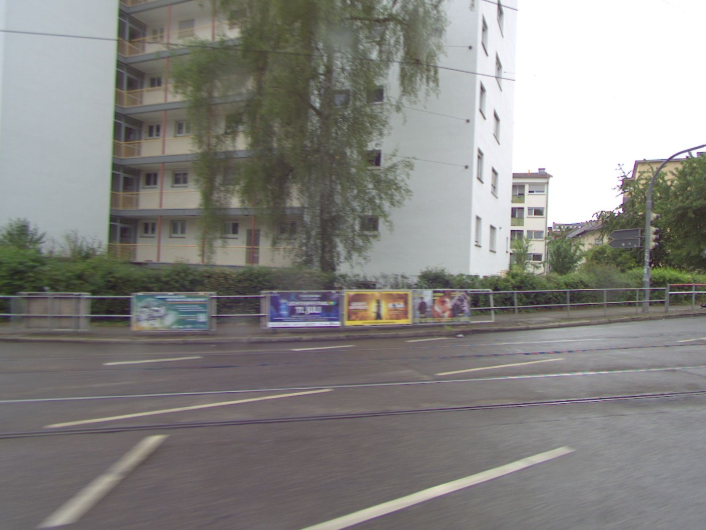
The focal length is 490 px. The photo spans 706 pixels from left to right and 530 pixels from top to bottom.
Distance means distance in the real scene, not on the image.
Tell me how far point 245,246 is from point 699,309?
21.1 m

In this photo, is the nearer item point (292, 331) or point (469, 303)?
point (292, 331)

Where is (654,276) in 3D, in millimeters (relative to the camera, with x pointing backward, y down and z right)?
(-21785, 490, 13864)

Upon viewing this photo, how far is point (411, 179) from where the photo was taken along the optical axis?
67.7 ft

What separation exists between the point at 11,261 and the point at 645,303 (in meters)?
22.6

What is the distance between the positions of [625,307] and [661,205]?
17.5 m

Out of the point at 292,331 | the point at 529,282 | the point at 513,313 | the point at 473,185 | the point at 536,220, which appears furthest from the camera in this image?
the point at 536,220

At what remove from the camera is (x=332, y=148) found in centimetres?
1509

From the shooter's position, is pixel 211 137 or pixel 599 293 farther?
pixel 599 293

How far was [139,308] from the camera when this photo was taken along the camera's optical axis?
12.4m

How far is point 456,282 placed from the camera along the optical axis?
1637cm

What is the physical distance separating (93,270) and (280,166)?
243 inches

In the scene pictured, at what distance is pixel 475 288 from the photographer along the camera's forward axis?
16.4 meters

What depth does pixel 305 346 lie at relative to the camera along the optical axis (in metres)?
12.4

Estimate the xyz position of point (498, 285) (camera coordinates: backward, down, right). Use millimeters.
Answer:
(-14360, 582, 4346)

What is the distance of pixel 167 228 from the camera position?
28508mm

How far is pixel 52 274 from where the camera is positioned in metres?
15.2

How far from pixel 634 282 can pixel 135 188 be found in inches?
1063

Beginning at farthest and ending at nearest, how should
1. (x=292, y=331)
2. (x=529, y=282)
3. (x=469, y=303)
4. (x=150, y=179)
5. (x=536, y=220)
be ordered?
(x=536, y=220), (x=150, y=179), (x=529, y=282), (x=469, y=303), (x=292, y=331)

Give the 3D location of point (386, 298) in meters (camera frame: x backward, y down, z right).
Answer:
(-13.02, 0.86, 0.90)

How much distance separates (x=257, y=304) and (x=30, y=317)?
18.6 ft

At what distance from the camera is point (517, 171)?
60222 mm
